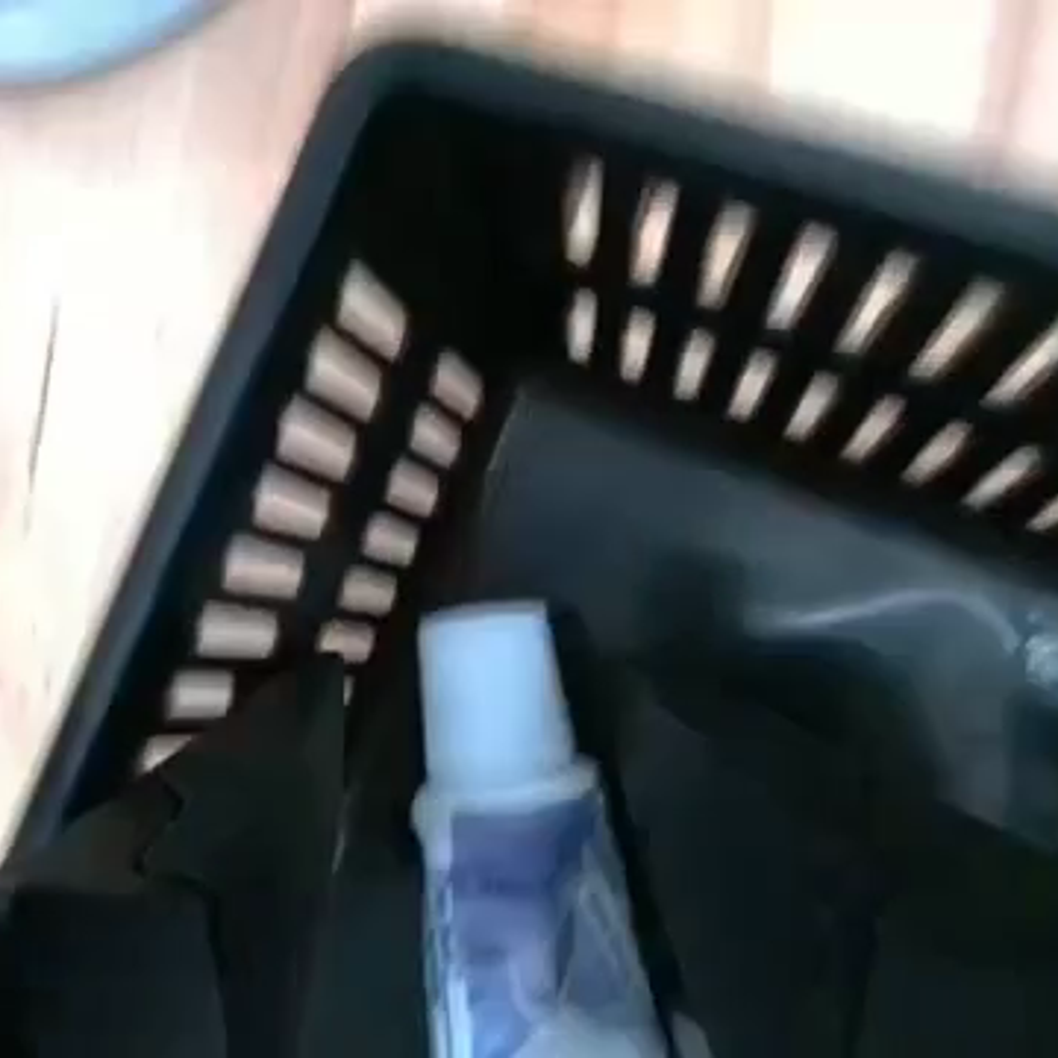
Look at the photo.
A gripper closing on the white cap located at (498, 736) needs an opening of about 0.016 m.
The photo places the white cap located at (498, 736) at a depth of 0.104 m.
